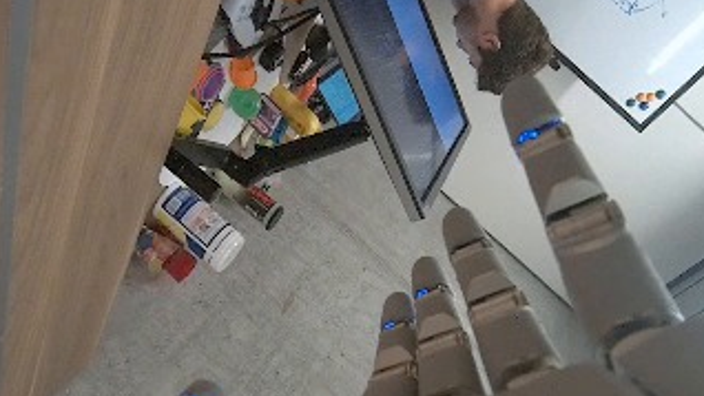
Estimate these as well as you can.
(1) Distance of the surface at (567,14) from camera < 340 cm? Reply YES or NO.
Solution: YES
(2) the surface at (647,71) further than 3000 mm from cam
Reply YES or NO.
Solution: NO
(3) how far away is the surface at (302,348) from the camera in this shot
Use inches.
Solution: 55.7
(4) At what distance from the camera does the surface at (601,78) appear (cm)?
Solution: 187.5
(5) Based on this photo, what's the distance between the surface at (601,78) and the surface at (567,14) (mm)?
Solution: 242
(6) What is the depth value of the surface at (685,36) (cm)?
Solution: 174.1
